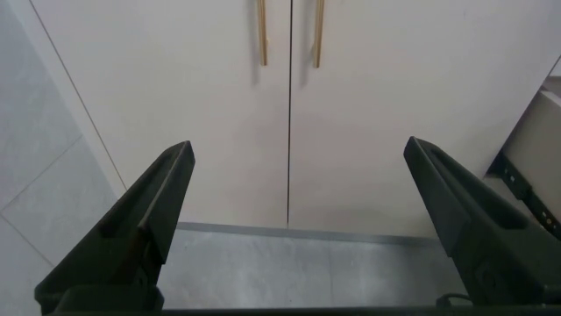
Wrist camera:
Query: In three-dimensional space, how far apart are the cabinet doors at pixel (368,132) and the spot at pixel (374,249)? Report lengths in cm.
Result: roughly 45.8 cm
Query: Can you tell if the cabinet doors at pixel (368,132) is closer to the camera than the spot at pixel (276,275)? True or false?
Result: true
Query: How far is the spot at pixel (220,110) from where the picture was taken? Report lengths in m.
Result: roughly 0.531 m
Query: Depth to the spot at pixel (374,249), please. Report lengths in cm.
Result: roughly 85.5 cm
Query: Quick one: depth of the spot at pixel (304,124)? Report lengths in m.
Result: roughly 0.545 m
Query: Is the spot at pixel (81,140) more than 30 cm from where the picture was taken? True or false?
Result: true
